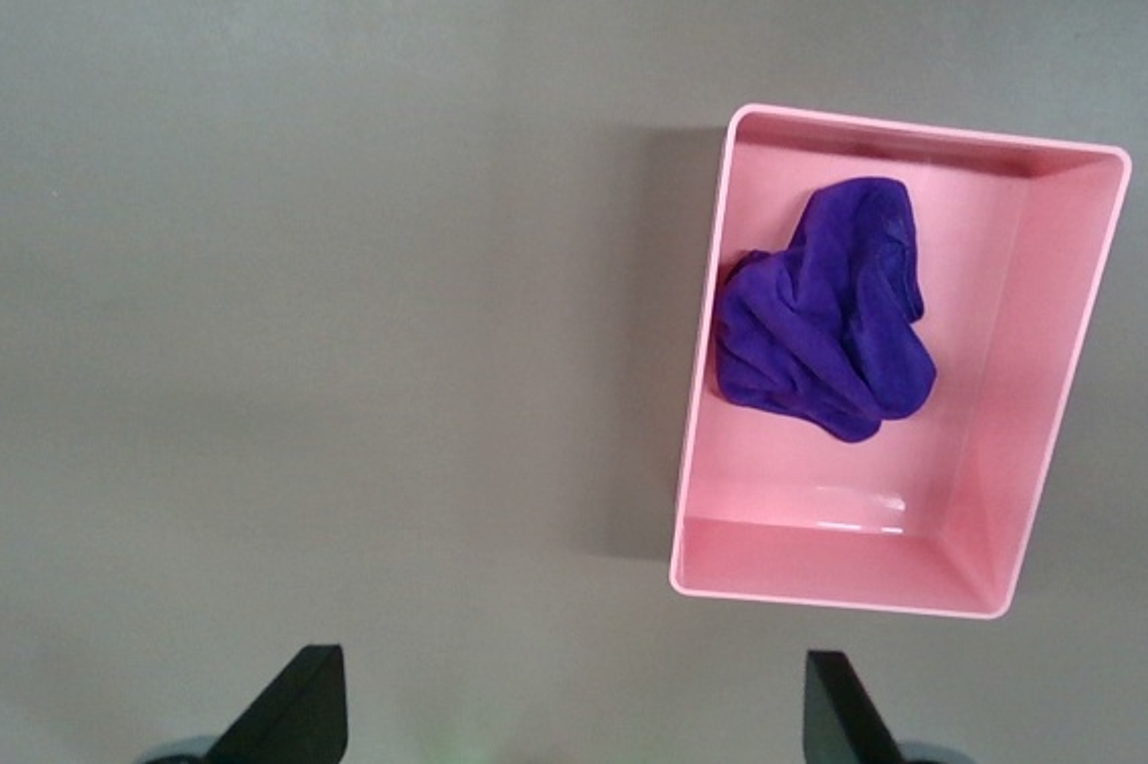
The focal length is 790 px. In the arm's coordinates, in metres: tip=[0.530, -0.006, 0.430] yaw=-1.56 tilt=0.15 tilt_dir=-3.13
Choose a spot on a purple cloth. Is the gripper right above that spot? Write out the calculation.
Purple cloth: pixel (825, 312)
Going straight down, the gripper lands at: (614, 311)
Error right in the image ~ 0.148 m
Error up in the image ~ 0.004 m
Image right, in the arm's axes = (cos(yaw), sin(yaw)) = (cos(-1.56), sin(-1.56)) = (0.011, -1.000)
Image up, in the arm's axes = (-sin(yaw), cos(yaw)) = (1.000, 0.011)
Move = error right * image right + error up * image up = 0.148 * (0.011, -1.000) + 0.004 * (1.000, 0.011) = (0.006, -0.148) m
Target = tip + move = (0.530, -0.006) + (0.006, -0.148) = (0.536, -0.154) m
Length of the move = sqrt(0.006**2 + (-0.148)**2) = 0.148 m
Lined up (within 0.02 m)? 0.148 >= 0.02, so no
